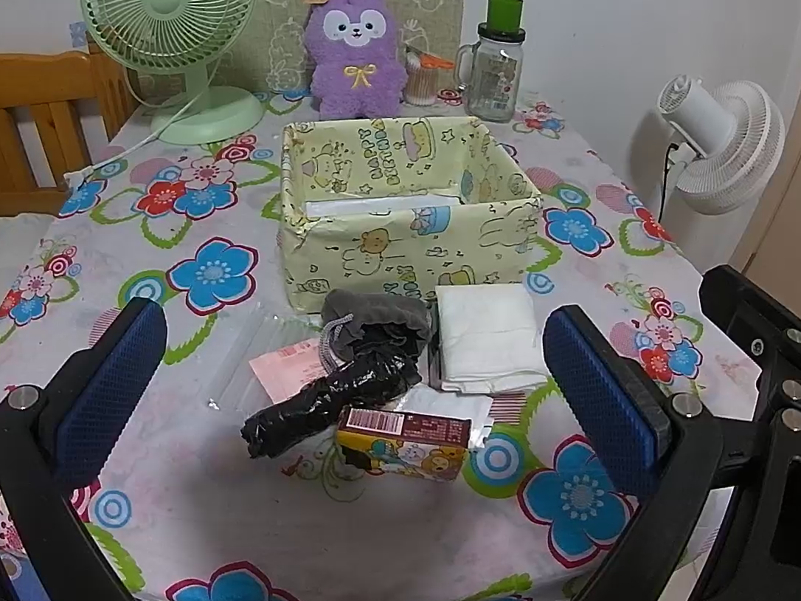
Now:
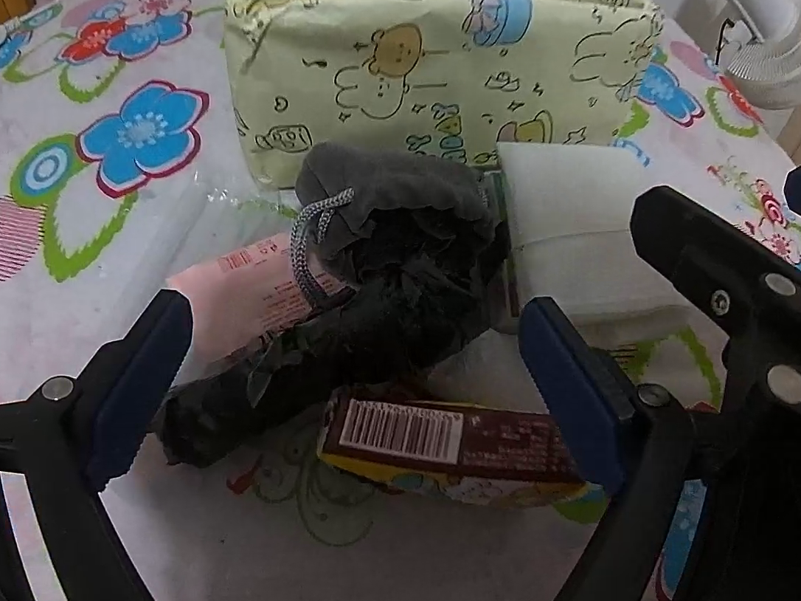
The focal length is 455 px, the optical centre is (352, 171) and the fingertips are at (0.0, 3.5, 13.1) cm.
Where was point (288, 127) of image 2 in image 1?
[316, 280]
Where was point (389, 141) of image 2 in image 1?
[373, 287]
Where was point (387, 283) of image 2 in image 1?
[369, 359]
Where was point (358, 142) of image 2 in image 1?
[355, 288]
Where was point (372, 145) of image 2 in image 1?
[362, 290]
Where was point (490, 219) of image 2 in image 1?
[428, 328]
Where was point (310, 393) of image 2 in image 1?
[329, 417]
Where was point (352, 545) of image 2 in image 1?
[352, 501]
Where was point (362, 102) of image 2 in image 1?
[357, 267]
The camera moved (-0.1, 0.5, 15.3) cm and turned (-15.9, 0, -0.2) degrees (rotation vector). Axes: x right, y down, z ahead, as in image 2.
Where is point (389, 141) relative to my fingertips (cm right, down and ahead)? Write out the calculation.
In image 1: (373, 287)
Lens distortion: small
Without the rotation = (373, 287) rotated by (15.9, 0, 0.2) degrees = (372, 158)
Parallax in x = 372 - 389 = -17 px
Pixels from centre = 372 - 352 = 20 px
Depth = (focal length * move right - pixels from centre * move ahead) / parallax = (455 * (-0.1) - 20 * 15.3) / (-17) = (-45.5 - 306) / (-17) = -351.5 / (-17) = 20.7 cm
Right of the camera = (x - centre x) * depth / focal length = (389 - 352) * 20.7 / 455 = 1.7 cm
Down from the camera = (y - centre y) * depth / focal length = (141 - 171) * 20.7 / 455 = -1.4 cm
Offset = (right, down, depth) - fingertips = (1.7, -1.4, 20.7) - (0.0, 3.5, 13.1) = (1.7, -4.9, 7.6) cm
Would closing now pinch that exact spot? no
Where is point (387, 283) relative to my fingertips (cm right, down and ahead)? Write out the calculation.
In image 1: (369, 359)
Lens distortion: too large to triangulate
Depth by eye: about 13.8 cm
Right of the camera = (x - centre x) * depth / focal length = (387 - 352) * 13.8 / 455 = 1.1 cm
Down from the camera = (y - centre y) * depth / focal length = (283 - 171) * 13.8 / 455 = 3.4 cm
Offset = (right, down, depth) - fingertips = (1.1, 3.4, 13.8) - (0.0, 3.5, 13.1) = (1.1, -0.1, 0.7) cm
Would closing now pinch that exact spot? maybe
